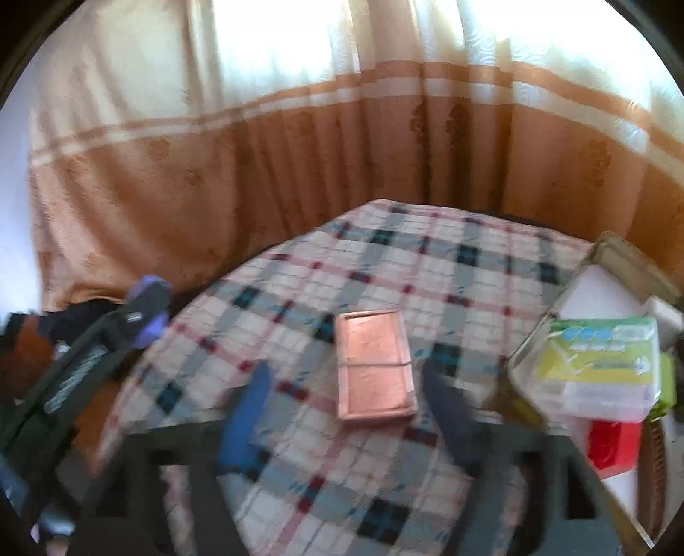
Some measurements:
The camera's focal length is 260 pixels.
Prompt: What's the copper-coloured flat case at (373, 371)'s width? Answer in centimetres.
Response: 4.4 centimetres

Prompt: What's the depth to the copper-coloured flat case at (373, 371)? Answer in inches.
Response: 5.7 inches

